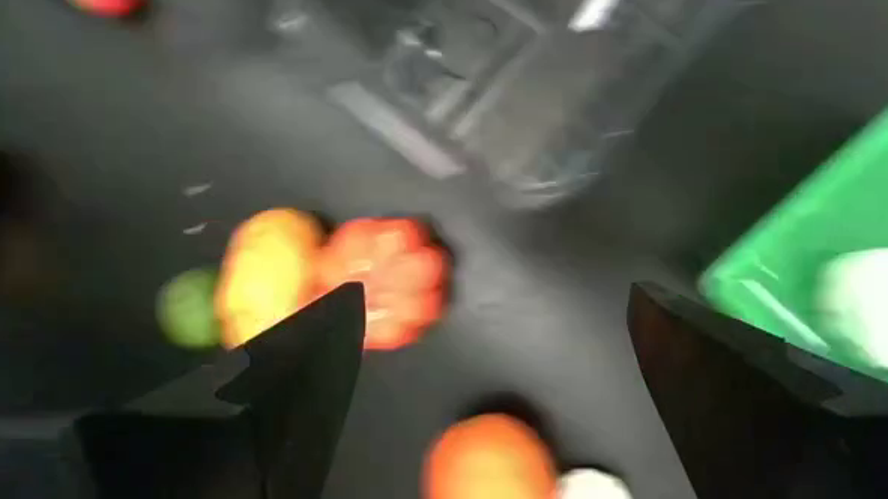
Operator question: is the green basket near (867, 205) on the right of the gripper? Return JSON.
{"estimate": true}
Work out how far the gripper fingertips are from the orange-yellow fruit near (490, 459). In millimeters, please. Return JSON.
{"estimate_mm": 188}
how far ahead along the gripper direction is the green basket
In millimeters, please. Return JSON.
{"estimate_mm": 158}
